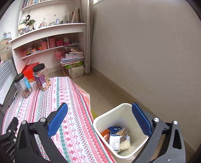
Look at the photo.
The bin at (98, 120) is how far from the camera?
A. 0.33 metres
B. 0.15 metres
A. 0.33 metres
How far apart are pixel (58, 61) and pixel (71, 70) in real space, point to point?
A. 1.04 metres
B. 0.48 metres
B. 0.48 metres
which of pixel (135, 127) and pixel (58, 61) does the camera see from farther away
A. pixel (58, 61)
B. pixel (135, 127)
A. pixel (58, 61)
